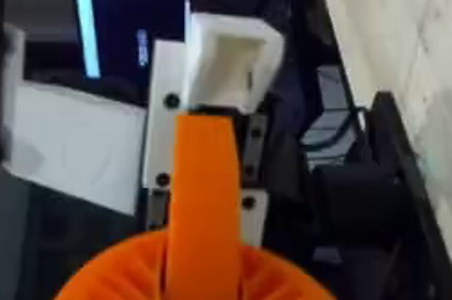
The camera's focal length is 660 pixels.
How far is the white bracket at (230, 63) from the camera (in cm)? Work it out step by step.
True size: about 4.0 cm
Endpoints: (185, 60), (279, 68)
Size in pixels = sqrt((279 - 185)^2 + (68 - 60)^2) = 94 px
Distance = focal length * true size / size in pixels = 660 * 4.0 / 94 = 28.1 cm
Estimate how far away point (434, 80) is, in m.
0.449
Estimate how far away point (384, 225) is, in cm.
46.5
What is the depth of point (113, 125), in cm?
35.5
